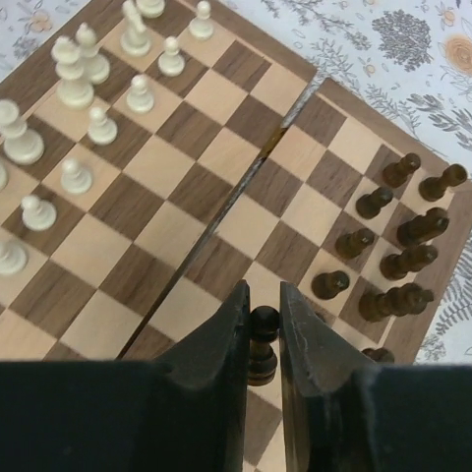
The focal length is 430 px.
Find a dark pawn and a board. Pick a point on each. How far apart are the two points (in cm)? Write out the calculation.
Dark pawn: at (434, 186), depth ≈ 28.0 cm
Board: at (286, 220), depth ≈ 25.8 cm
Difference in the image plane ≈ 10.1 cm
Depth difference = 28.0 - 25.8 = 2.2 cm
Total distance = sqrt(difference in the image plane^2 + depth difference^2) = sqrt(10.1^2 + 2.2^2) = 10.3 cm
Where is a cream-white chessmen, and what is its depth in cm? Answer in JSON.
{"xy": [23, 140], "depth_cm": 22.0}
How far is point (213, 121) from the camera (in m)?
0.263
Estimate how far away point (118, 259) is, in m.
0.226
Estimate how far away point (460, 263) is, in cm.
31.3
